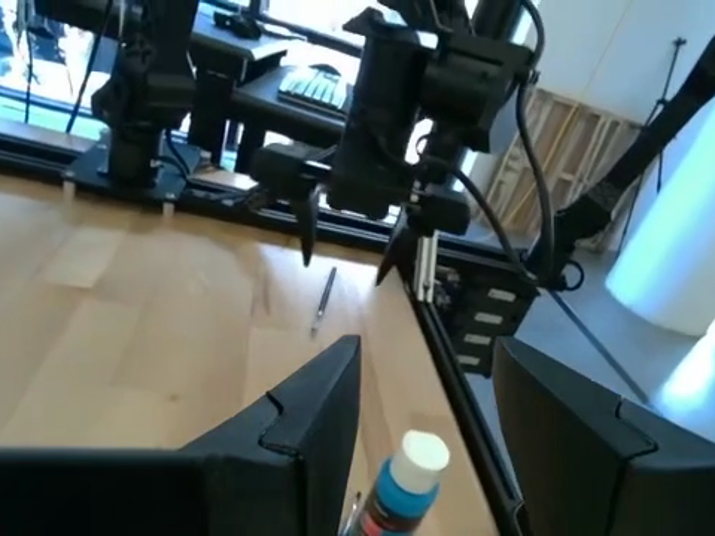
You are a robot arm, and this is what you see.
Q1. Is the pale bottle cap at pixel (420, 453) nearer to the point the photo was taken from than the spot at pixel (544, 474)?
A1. No.

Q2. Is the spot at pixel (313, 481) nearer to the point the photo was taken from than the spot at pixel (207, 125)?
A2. Yes.

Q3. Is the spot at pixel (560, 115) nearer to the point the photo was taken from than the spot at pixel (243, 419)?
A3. No.

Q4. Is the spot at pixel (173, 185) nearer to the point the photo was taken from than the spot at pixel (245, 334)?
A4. No.

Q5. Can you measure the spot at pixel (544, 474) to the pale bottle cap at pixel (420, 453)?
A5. It's about 0.185m.

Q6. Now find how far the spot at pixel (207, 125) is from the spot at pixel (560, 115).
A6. roughly 2.998m

